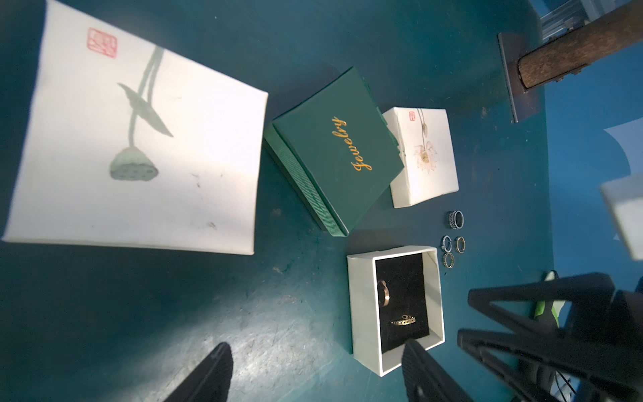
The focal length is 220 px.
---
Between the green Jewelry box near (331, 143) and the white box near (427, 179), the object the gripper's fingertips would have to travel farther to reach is the white box.
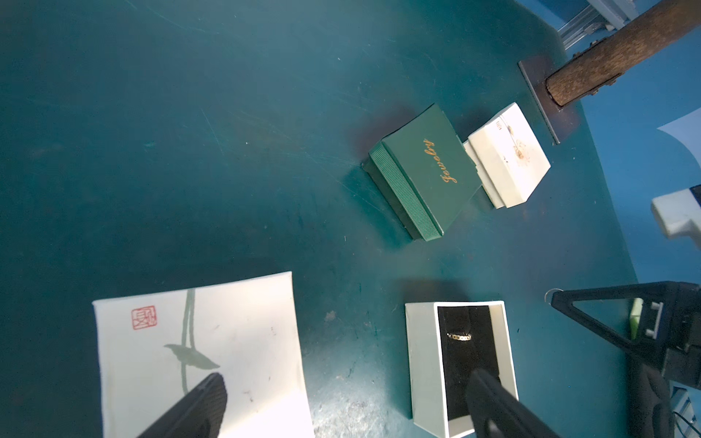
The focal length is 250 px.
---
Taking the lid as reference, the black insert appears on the right side in the photo.
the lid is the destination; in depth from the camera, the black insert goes closer
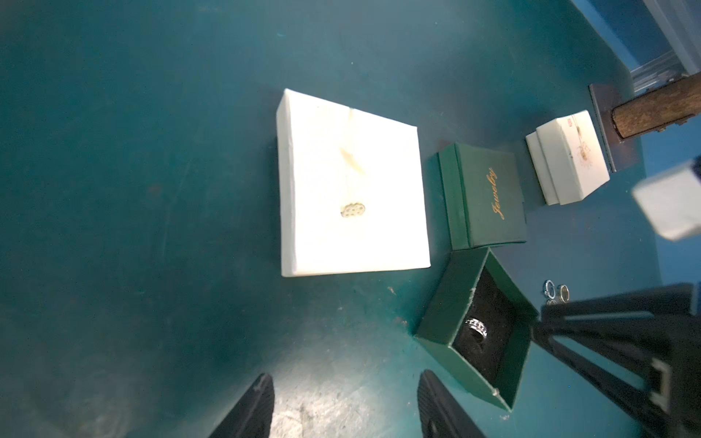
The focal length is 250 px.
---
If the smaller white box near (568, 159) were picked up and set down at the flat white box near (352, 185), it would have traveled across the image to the left.
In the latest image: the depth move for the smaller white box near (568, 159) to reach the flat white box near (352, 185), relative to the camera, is closer
